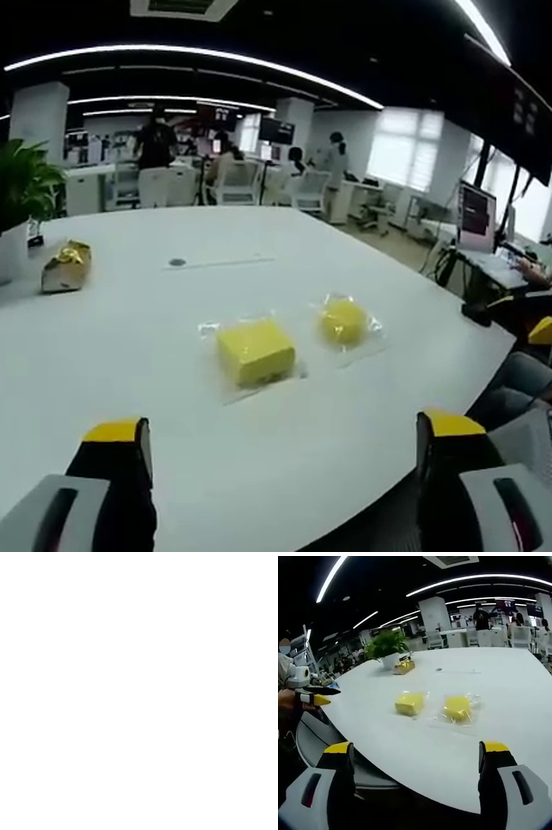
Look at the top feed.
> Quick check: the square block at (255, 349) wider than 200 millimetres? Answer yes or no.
No.
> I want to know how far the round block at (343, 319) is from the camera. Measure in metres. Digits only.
0.440
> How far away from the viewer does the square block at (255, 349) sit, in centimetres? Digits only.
34.2
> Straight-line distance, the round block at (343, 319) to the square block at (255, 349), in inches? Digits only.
6.6
